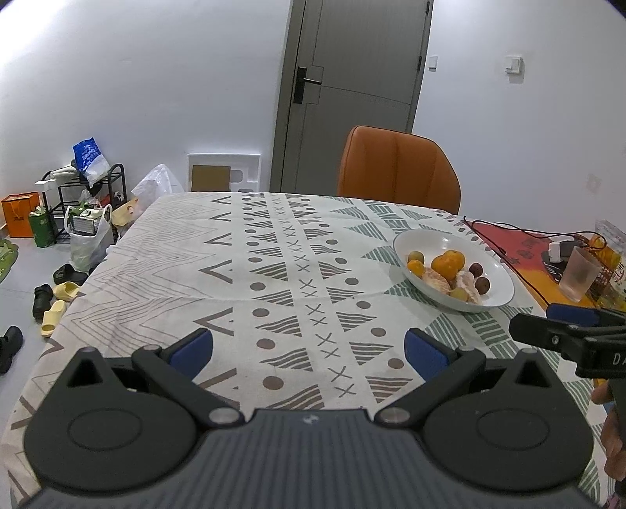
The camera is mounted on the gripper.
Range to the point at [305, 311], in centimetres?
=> 32.6 cm
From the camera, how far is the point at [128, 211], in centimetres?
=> 148.6 cm
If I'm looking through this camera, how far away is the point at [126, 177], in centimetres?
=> 157.7 cm
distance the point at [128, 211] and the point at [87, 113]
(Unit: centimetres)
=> 76.6 cm
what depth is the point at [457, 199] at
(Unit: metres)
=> 0.908 m
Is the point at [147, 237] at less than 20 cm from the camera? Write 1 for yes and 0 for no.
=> 0
